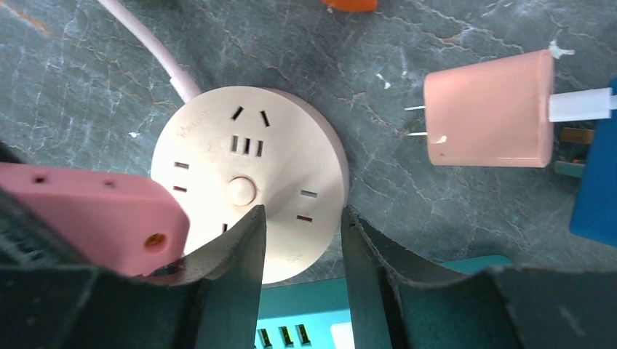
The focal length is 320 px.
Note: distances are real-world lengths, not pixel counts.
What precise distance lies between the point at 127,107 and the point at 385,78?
0.152 metres

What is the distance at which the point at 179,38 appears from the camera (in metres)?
0.174

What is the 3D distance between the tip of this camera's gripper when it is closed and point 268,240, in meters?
0.024

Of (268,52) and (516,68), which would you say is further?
(268,52)

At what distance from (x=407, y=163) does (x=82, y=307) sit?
0.153 m

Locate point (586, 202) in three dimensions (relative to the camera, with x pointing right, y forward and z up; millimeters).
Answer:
(104, 116, -10)

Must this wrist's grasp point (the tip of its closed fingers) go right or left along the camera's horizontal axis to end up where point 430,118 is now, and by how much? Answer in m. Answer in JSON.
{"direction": "right", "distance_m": 0.055}

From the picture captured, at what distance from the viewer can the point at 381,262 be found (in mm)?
81

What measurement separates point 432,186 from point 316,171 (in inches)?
2.55

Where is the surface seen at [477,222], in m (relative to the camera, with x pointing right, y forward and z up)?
(0.089, 0.163, -0.025)

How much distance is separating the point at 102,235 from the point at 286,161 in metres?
0.079

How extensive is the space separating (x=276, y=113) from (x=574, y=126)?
0.454 ft

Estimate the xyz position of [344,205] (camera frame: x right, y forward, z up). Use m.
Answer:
(0.018, 0.152, -0.014)

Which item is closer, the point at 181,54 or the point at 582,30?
the point at 582,30

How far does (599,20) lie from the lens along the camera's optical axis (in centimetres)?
13.6

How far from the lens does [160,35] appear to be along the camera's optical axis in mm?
175

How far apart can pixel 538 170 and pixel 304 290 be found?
5.30 inches

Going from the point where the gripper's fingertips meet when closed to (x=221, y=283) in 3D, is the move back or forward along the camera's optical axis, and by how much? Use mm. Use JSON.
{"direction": "back", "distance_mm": 82}

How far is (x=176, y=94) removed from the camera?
18.1 centimetres

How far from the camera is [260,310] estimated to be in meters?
0.171

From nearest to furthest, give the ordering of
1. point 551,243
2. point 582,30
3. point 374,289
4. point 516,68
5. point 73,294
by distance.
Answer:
point 73,294
point 374,289
point 516,68
point 582,30
point 551,243

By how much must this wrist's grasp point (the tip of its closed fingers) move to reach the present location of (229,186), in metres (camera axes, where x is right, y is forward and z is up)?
(-0.036, 0.003, 0.011)

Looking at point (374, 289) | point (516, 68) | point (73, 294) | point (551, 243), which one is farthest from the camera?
point (551, 243)

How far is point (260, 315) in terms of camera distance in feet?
0.553

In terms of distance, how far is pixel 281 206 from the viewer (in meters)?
0.151

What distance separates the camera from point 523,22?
0.463 ft
